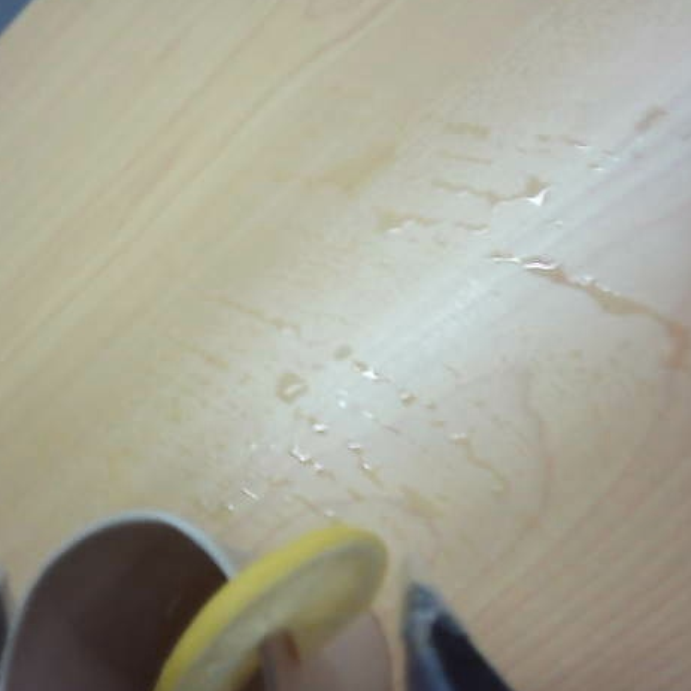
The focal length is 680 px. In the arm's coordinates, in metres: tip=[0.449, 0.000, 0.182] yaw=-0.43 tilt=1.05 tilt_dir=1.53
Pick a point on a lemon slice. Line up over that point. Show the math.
Lemon slice: pixel (282, 605)
Spot straight below the gripper: (344, 624)
Offset right in the picture ≈ -0.005 m
Offset up in the picture ≈ 0.002 m
Picture right, in the arm's axes = (cos(yaw), sin(yaw)) = (cos(-0.43), sin(-0.43)) = (0.909, -0.417)
Picture up, in the arm's axes = (-sin(yaw), cos(yaw)) = (0.417, 0.909)
Move = offset right · picture right + offset up · picture up = -0.005 · (0.909, -0.417) + 0.002 · (0.417, 0.909) = (-0.004, 0.004) m
Target = tip + move = (0.449, 0.000) + (-0.004, 0.004) = (0.445, 0.004) m
Length of the move = √((-0.004)² + 0.004²) = 0.006 m
Already lined up (within 0.02 m)? 0.006 < 0.02, so yes
